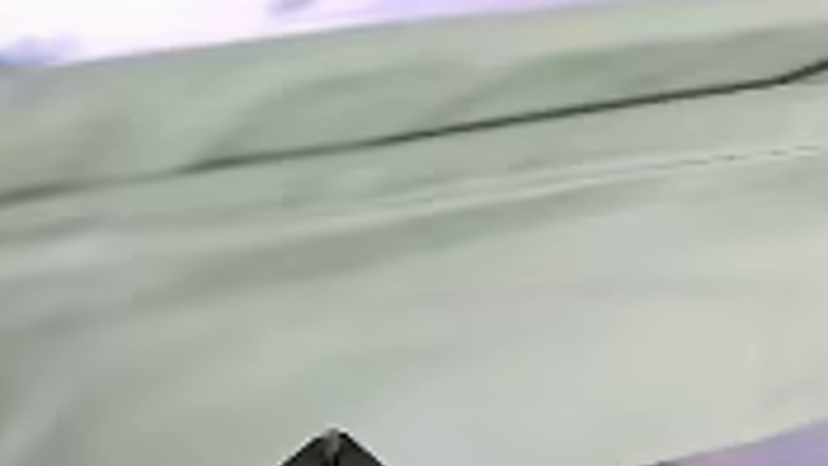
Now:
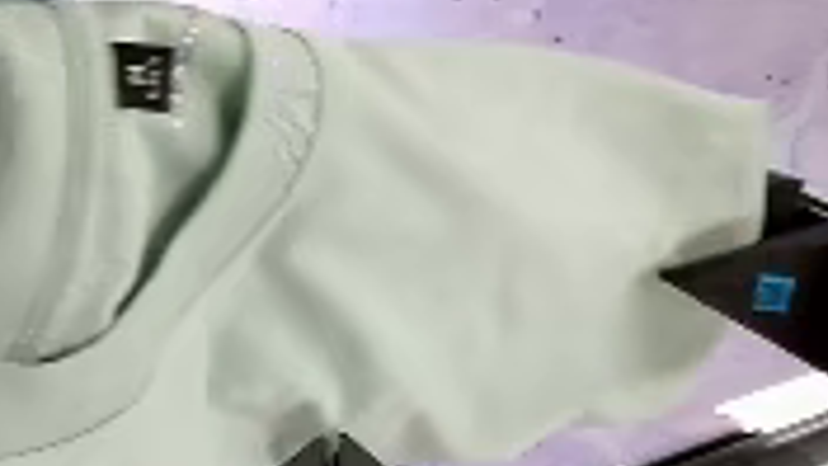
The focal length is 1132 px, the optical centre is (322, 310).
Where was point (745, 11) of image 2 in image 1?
out of view
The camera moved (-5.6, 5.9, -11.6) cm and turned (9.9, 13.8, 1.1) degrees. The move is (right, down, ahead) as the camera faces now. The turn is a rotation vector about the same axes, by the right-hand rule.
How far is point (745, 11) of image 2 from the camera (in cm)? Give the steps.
Same point in image 1: out of view, so can't triangulate
Depth: about 46.3 cm
